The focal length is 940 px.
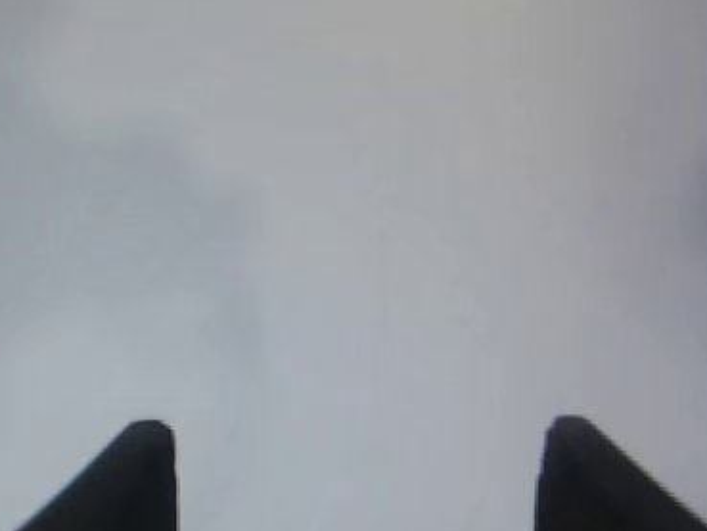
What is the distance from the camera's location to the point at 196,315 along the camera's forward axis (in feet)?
1.283

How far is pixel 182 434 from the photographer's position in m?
0.385

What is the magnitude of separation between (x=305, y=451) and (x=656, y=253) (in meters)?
0.165

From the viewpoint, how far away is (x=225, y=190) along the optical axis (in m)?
0.397

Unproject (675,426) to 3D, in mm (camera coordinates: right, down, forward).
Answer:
(129, 64, 383)

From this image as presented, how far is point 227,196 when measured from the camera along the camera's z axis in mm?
397

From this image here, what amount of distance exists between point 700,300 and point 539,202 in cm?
7.6

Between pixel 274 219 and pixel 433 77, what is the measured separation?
91 millimetres

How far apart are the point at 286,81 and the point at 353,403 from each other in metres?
0.139

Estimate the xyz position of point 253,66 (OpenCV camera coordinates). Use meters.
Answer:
(-0.043, -0.086, 0.404)

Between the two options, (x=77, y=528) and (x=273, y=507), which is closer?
(x=77, y=528)

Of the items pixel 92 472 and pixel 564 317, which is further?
pixel 564 317

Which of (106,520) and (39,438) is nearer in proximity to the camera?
(106,520)

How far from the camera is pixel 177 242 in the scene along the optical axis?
0.395m

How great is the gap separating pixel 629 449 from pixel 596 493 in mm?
301

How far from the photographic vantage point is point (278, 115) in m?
0.401

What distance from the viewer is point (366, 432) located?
38.5 cm

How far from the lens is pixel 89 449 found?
385 mm

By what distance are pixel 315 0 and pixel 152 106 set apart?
0.084 meters

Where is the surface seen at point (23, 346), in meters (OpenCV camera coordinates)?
(-0.136, 0.033, 0.390)

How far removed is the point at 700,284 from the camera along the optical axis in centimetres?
39.0
